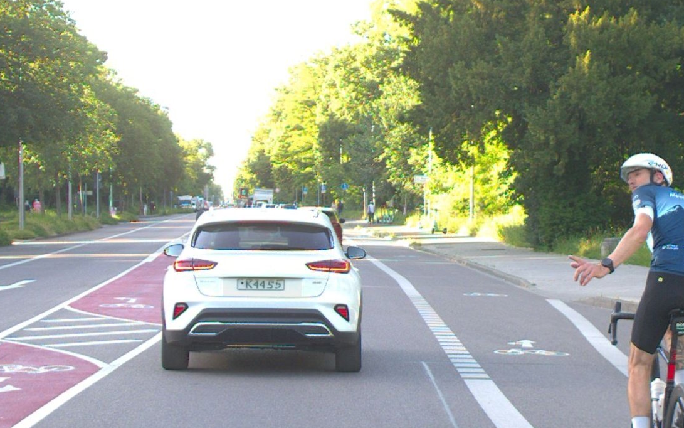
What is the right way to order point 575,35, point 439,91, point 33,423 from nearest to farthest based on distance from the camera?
point 33,423 → point 575,35 → point 439,91

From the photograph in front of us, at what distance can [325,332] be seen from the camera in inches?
716

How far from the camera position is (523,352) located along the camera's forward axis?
78.0 feet

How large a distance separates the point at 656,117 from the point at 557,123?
2.97m

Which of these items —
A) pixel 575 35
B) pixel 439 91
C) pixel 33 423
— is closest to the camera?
pixel 33 423

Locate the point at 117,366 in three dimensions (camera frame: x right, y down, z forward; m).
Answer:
(-2.11, 1.42, 20.19)

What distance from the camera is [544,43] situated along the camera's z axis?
61.1 metres

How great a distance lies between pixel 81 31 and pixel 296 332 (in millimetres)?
61750

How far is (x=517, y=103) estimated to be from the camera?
60.7 metres

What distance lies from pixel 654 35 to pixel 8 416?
159ft

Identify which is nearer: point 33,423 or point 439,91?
point 33,423

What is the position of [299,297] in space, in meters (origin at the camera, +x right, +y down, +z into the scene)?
(-0.36, 0.70, 18.22)

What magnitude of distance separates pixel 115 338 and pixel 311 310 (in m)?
6.59

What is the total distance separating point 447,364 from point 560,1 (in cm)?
4205

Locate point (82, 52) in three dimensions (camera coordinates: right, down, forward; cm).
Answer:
(-934, -576, 7721)

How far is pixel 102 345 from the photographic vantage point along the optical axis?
2298 centimetres

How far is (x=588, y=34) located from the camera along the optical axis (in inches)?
2376

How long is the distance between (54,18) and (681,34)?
86.2ft

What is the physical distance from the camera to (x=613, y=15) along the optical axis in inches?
2481

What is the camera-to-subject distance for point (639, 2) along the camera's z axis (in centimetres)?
6463

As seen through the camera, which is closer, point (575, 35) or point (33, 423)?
point (33, 423)

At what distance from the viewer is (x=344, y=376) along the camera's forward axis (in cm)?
1951
